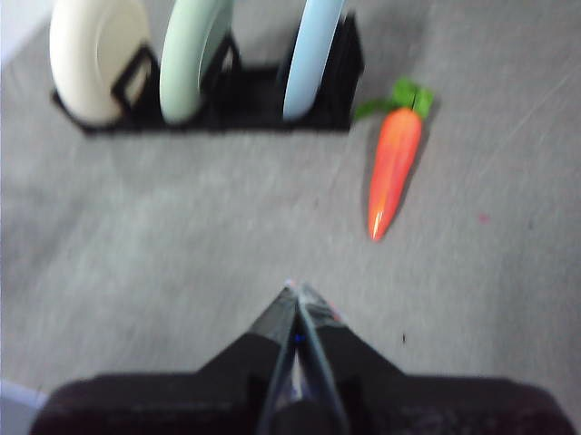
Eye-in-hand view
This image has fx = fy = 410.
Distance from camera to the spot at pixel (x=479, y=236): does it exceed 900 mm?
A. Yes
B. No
B. No

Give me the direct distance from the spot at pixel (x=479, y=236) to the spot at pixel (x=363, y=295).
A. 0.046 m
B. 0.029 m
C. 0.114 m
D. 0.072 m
C. 0.114 m

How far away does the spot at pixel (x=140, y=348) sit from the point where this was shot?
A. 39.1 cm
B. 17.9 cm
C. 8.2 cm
A. 39.1 cm

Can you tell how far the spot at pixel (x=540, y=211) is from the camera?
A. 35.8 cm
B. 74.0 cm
A. 35.8 cm

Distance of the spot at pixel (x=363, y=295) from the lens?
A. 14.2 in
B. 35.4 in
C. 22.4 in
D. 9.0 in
A. 14.2 in

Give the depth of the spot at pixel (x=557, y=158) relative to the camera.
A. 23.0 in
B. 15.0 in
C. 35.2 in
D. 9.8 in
B. 15.0 in

